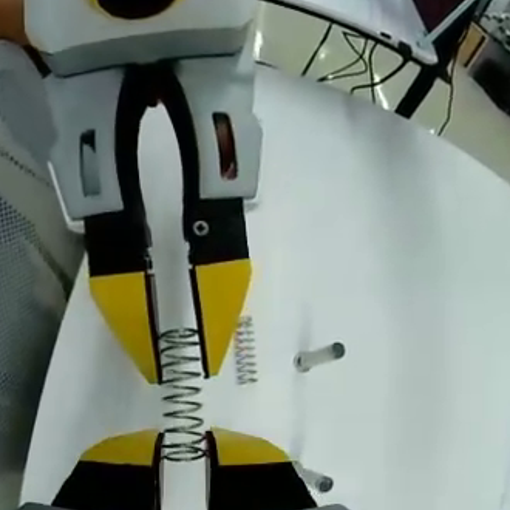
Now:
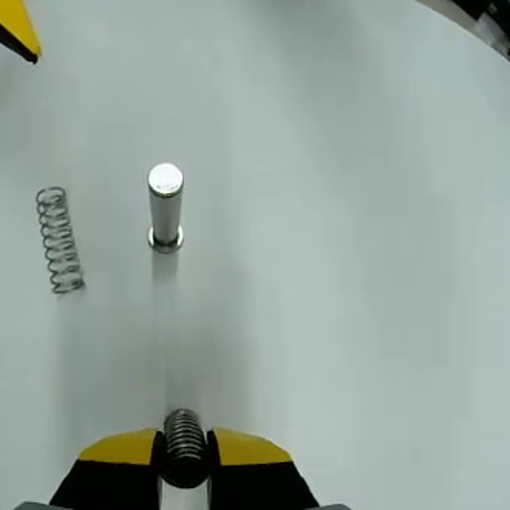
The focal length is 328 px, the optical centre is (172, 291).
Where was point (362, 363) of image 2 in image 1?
[383, 451]
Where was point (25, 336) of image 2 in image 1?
[209, 404]
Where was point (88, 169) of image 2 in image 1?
[264, 305]
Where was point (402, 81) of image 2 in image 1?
[453, 261]
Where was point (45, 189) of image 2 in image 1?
hidden
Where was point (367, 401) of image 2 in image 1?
[381, 472]
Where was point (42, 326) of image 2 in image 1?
[222, 401]
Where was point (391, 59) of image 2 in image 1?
[451, 240]
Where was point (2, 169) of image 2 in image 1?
hidden
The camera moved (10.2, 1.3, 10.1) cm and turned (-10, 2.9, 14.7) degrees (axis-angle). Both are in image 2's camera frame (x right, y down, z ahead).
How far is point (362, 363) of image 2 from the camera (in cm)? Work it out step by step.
Match in image 1: (383, 451)
Lens distortion: too large to triangulate
Estimated depth ~ 14.7 cm
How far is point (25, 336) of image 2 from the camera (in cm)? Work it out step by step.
Match in image 1: (209, 404)
Lens distortion: too large to triangulate
Estimated depth ~ 14.6 cm
